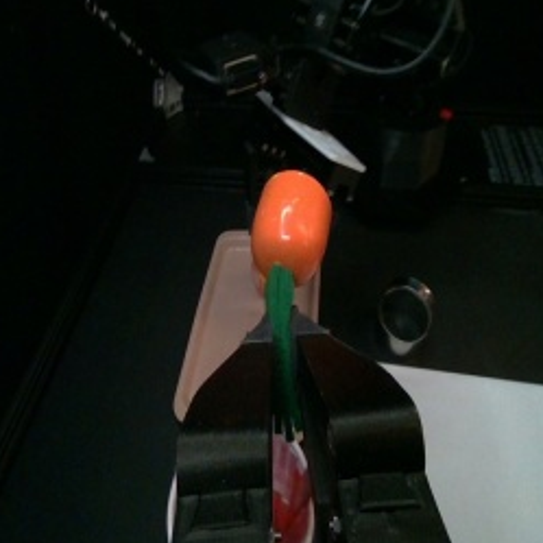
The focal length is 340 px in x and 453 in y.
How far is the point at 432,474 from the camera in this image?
0.327 metres

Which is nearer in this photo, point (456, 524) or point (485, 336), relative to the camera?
point (456, 524)

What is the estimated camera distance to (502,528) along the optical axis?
302 millimetres

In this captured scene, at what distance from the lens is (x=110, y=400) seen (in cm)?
38.8

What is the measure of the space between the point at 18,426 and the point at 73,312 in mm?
113

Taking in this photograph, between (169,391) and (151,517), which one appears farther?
(169,391)

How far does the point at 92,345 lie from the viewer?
0.425 metres

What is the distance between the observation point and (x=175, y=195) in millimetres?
556

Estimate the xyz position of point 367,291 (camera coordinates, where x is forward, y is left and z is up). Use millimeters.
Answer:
(441, -124, -19)

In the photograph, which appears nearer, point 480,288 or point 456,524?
point 456,524

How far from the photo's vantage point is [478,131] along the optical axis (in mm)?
591

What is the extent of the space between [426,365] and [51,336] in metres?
0.448

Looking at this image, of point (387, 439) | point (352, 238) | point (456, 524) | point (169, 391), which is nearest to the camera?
point (387, 439)

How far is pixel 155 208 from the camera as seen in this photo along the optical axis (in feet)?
1.782

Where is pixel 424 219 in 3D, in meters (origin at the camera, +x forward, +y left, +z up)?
(0.494, -0.222, 0.057)

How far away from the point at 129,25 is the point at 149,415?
46.9cm

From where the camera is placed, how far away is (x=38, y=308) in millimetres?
403

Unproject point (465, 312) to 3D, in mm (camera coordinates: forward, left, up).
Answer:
(417, -239, -38)

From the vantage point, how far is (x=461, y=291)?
17.03 inches

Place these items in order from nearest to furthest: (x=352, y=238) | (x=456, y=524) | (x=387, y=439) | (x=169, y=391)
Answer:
(x=387, y=439) < (x=456, y=524) < (x=169, y=391) < (x=352, y=238)

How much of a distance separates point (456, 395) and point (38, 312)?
0.482m

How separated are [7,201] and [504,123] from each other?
29.40 inches

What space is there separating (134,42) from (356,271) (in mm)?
460
